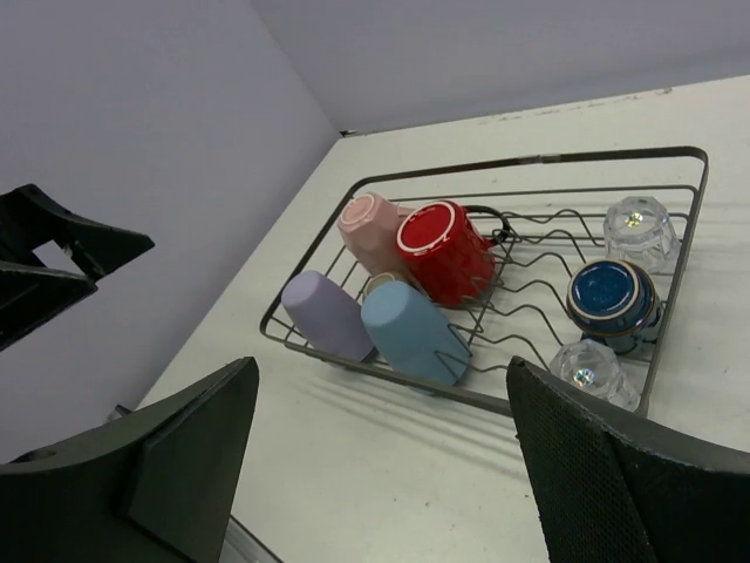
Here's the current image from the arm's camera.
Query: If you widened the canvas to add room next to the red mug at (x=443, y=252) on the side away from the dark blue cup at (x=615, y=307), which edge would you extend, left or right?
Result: left
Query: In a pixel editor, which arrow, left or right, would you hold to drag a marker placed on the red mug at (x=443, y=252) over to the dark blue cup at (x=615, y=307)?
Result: right
